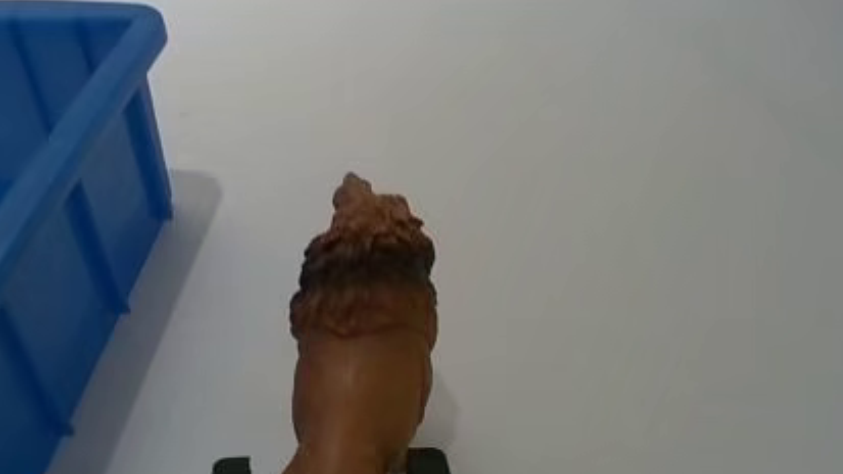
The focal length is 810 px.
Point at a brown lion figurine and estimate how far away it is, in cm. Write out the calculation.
Location: (366, 297)
Edge pixels: (291, 409), (422, 418)
Span in the image = √((422 - 291)² + (418 - 409)²) = 131 px
Actual span ≈ 2.9 cm
Depth = focal length · actual span / span in the image = 810 · 2.9 / 131 = 17.9 cm
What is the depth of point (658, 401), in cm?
22.2
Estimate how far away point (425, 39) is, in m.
0.37
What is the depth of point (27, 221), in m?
0.19
